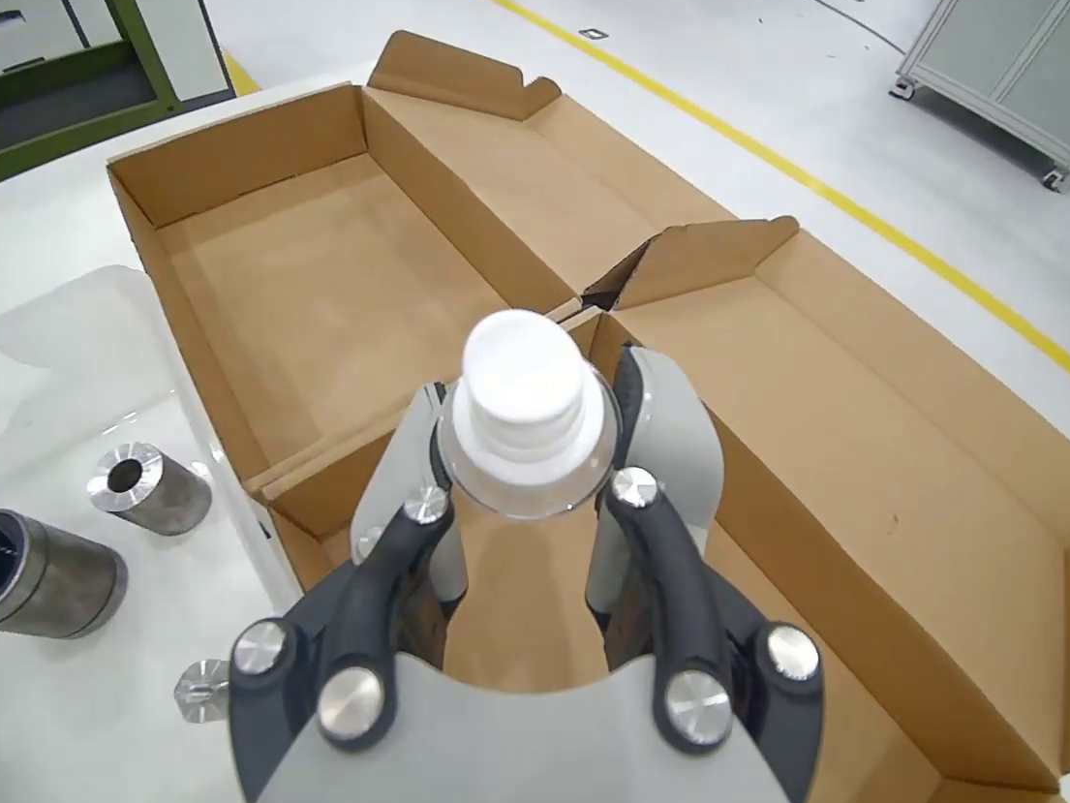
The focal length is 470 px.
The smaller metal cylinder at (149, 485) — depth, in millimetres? 233 mm
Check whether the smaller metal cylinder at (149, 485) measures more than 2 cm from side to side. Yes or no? Yes
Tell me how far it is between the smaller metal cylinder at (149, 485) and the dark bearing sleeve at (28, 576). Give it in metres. 0.060 m
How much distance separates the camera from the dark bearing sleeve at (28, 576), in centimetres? 19.4 cm
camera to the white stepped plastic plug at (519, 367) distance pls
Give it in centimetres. 8.4 cm
